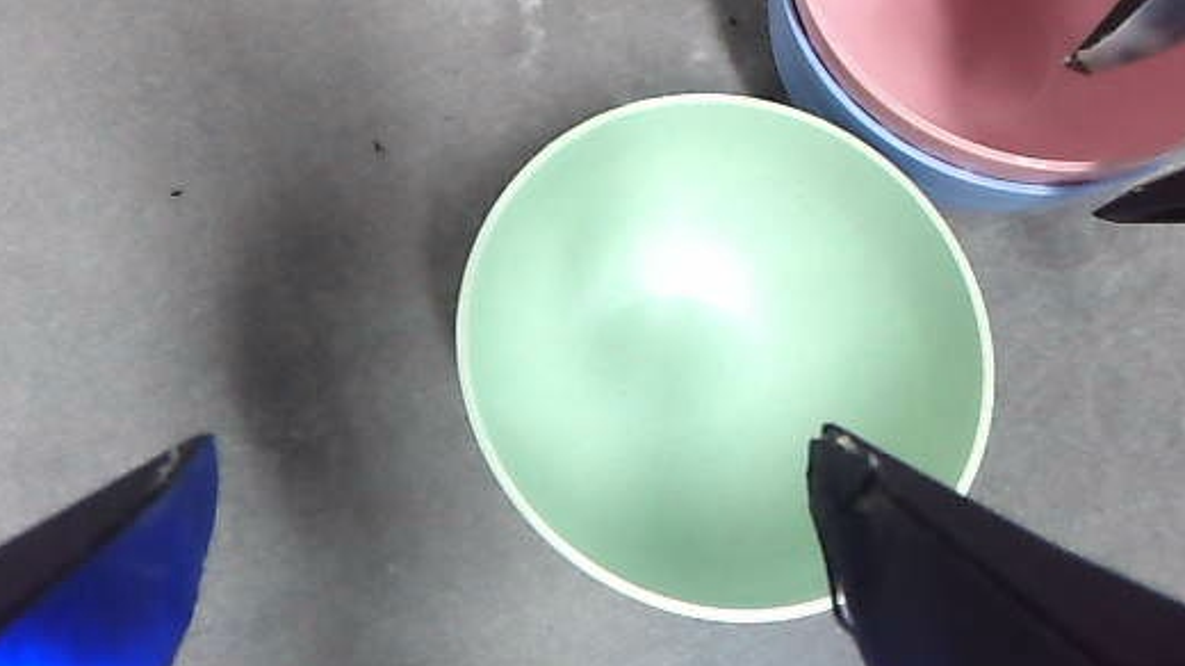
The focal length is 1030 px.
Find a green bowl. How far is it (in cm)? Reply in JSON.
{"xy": [725, 352], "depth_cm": 36.1}
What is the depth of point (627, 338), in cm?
36.2
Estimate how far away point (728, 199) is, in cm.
35.1
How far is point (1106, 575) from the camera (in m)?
0.09
